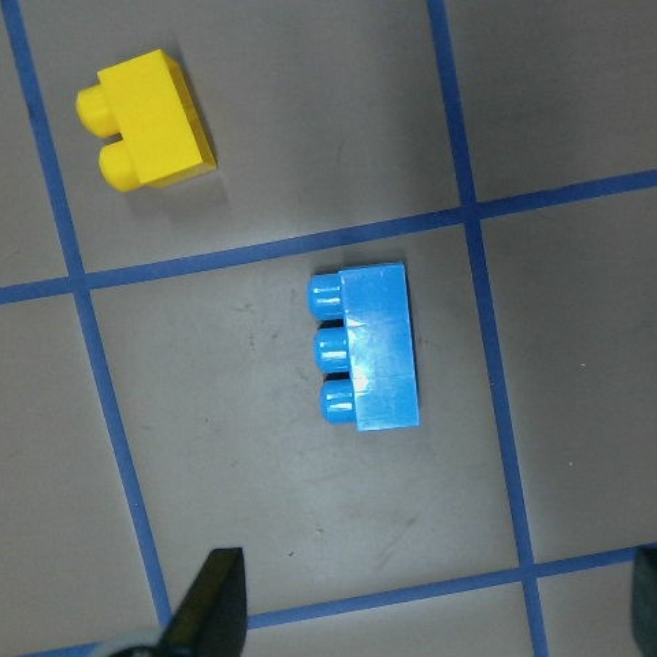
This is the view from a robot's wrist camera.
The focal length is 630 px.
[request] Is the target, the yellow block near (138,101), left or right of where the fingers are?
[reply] left
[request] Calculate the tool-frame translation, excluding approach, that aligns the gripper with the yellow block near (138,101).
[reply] left: 150 mm, then up: 159 mm
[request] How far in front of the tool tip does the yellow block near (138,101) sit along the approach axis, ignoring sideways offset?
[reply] 196 mm
